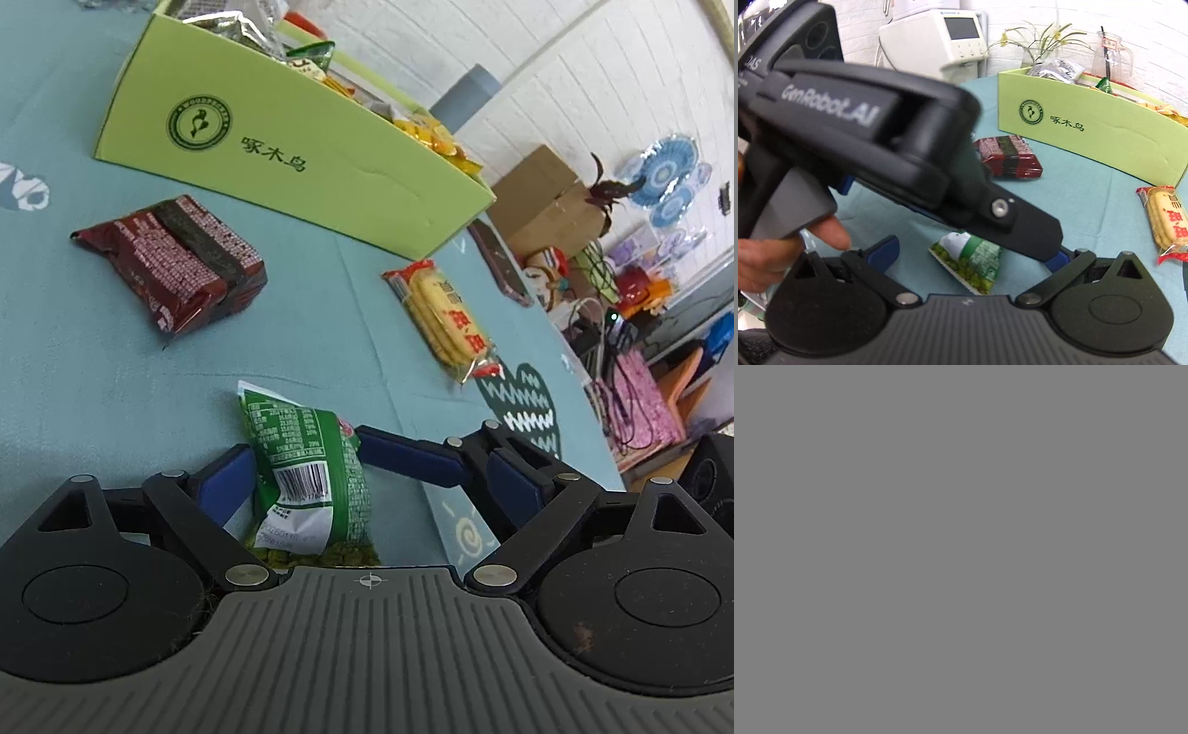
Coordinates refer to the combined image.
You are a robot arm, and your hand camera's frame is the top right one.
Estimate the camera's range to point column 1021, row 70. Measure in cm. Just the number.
29.5
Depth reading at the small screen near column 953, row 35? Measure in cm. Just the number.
58.5
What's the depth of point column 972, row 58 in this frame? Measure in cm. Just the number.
66.7
